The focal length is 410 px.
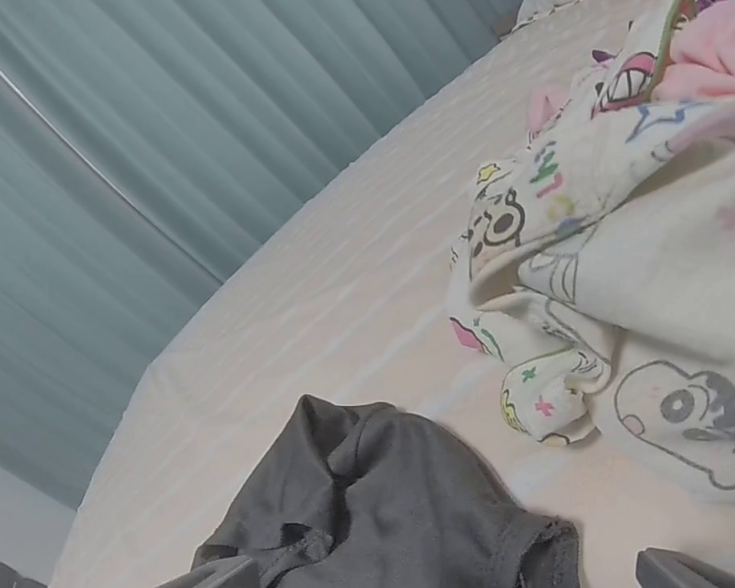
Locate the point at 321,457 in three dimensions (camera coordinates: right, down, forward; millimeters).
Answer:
(-28, 90, 221)

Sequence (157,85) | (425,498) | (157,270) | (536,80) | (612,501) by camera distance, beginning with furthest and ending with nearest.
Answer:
1. (157,270)
2. (157,85)
3. (536,80)
4. (425,498)
5. (612,501)

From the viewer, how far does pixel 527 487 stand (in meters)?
0.15

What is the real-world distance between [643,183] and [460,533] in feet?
0.45

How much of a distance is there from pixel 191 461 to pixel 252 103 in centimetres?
125.2

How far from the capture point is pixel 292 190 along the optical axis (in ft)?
4.89

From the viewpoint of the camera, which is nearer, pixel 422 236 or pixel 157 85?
pixel 422 236

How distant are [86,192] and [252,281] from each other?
0.97m

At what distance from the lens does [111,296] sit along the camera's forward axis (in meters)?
1.54

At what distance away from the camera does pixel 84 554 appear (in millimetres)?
553

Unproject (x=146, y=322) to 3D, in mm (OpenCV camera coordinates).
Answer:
(-892, 96, 1603)

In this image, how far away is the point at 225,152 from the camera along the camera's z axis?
4.619ft

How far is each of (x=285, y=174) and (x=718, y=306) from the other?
1.50m

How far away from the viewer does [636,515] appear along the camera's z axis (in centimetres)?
10.8

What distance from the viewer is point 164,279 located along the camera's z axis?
5.077 ft

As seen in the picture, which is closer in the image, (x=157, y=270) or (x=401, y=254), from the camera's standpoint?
(x=401, y=254)

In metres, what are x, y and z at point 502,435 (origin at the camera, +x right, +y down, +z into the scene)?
(0.061, 0.064, 0.175)

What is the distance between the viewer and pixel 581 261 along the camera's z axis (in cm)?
10.6

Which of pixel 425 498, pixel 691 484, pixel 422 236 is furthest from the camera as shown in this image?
pixel 422 236

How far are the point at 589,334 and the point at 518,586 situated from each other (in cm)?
8.8

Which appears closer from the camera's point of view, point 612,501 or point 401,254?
point 612,501

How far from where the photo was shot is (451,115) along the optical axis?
2.414ft

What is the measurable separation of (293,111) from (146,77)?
1.687ft
